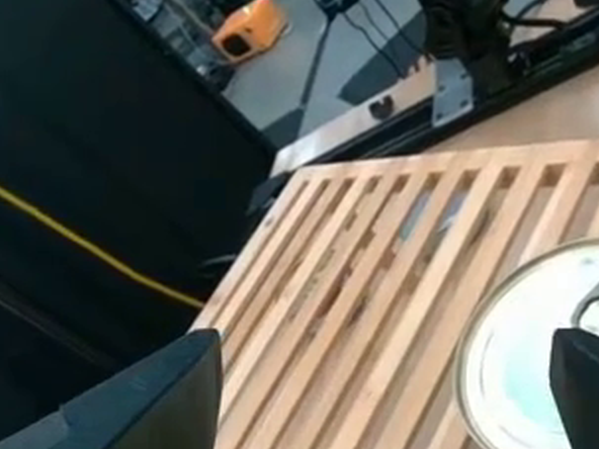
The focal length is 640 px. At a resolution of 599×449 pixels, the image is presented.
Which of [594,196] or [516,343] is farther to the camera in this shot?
[594,196]

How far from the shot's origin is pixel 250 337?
0.421 m

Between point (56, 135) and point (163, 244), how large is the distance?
16.65 inches

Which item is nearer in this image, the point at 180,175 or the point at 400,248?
the point at 400,248

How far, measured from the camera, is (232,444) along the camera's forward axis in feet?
1.163

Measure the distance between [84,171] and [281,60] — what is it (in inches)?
103.32

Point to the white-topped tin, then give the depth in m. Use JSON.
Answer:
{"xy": [522, 360], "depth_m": 0.204}

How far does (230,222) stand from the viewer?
2.019 metres

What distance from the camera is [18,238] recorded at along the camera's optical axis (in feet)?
5.749

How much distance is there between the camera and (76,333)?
6.140 ft

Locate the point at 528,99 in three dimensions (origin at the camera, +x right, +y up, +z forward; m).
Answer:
(0.242, 0.131, 0.670)

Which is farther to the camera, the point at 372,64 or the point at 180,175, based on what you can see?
the point at 372,64

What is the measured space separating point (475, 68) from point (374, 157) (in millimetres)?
167

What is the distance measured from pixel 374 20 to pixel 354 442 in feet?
11.495

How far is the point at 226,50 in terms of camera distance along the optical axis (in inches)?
184.66

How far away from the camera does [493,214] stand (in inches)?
13.49

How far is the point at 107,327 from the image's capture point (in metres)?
1.900

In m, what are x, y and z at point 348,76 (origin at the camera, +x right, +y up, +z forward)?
(0.255, 0.753, 3.298)
